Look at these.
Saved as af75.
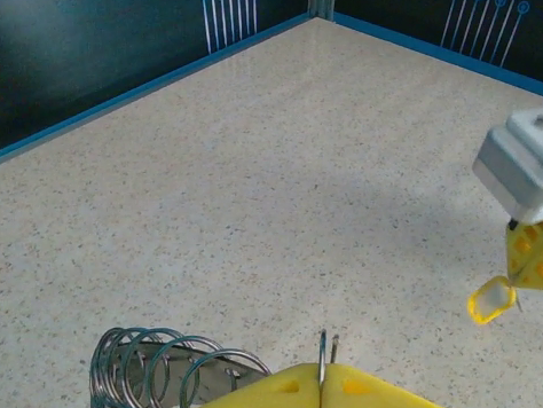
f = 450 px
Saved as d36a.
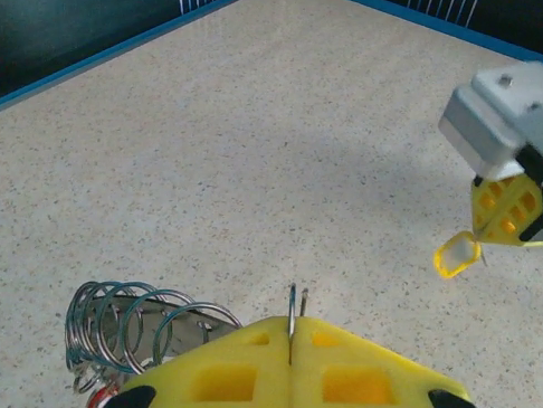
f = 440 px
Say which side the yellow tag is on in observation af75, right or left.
Right.
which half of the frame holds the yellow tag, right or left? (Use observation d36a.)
Right.
